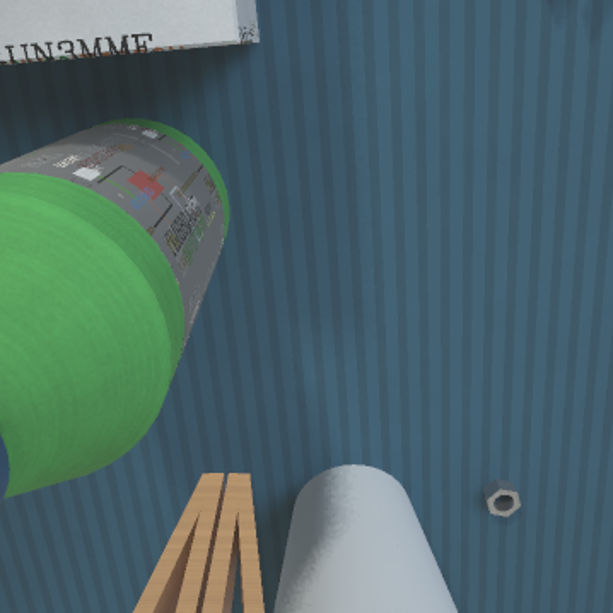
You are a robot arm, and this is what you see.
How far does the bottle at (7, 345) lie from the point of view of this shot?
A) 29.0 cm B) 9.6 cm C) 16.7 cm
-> B)
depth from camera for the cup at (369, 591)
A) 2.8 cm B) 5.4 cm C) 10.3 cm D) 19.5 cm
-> D)
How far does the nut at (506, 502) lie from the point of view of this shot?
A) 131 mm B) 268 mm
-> B)
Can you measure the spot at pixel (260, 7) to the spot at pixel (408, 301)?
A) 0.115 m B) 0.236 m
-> A)
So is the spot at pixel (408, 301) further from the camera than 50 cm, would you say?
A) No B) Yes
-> A)
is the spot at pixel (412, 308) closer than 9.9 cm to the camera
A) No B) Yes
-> A)
